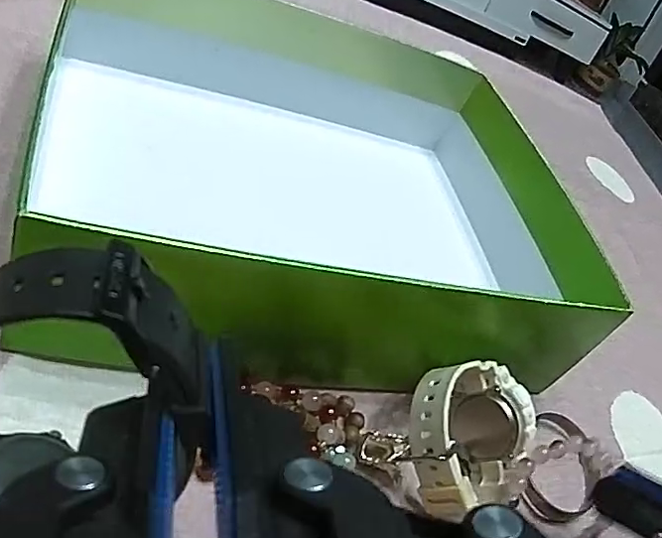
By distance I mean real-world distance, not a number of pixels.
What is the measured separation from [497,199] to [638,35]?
276.1cm

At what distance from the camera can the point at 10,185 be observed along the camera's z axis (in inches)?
9.68

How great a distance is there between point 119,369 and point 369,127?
259 millimetres

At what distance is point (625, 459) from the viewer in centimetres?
32.6

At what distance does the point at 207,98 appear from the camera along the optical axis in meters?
0.355

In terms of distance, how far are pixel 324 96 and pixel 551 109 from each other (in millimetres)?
386

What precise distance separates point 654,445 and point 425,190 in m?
0.233

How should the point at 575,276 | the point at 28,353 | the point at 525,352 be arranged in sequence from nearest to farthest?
the point at 28,353 → the point at 525,352 → the point at 575,276

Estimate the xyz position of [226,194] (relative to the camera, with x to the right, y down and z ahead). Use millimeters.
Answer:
(-53, -38, 308)

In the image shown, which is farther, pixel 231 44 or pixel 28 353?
pixel 231 44

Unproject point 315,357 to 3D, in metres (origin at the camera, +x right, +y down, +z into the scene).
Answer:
(-0.005, 0.034, 0.235)

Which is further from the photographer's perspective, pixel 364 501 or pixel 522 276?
pixel 522 276

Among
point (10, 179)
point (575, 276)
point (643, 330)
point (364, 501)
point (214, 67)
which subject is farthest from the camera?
point (643, 330)

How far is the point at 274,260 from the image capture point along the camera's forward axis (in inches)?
7.27

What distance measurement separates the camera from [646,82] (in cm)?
277.7

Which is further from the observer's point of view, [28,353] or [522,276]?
[522,276]

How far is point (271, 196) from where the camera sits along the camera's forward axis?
0.323 m

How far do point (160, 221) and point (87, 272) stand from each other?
17.0 centimetres

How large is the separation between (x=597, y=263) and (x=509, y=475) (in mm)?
124

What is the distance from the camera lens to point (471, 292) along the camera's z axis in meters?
0.223

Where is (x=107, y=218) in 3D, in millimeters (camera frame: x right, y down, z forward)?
(-99, -22, 258)

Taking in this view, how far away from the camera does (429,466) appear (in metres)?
0.229

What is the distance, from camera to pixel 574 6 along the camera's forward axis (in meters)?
2.100
